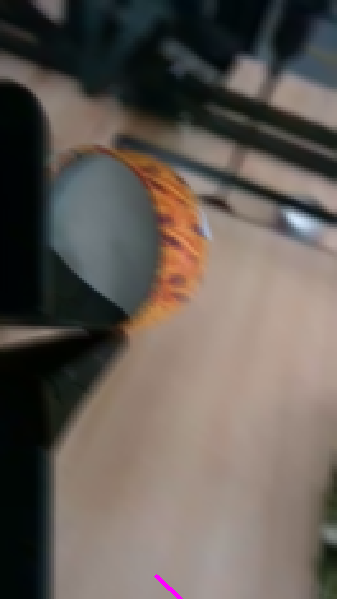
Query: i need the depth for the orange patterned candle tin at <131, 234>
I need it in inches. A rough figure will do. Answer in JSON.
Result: {"answer_in": 4}
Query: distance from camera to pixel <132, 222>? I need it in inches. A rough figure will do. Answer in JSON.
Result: {"answer_in": 4}
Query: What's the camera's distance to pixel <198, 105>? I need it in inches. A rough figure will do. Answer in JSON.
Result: {"answer_in": 17}
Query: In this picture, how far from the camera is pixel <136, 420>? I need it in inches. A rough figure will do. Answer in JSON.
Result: {"answer_in": 7}
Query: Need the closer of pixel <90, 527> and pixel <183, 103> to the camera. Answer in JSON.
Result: {"answer": "pixel <90, 527>"}
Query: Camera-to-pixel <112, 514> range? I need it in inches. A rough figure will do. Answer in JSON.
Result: {"answer_in": 6}
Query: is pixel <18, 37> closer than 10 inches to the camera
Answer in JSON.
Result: {"answer": false}
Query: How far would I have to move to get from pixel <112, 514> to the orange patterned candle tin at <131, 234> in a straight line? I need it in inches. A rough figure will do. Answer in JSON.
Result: {"answer_in": 6}
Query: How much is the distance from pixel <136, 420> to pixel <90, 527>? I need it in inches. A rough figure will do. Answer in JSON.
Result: {"answer_in": 2}
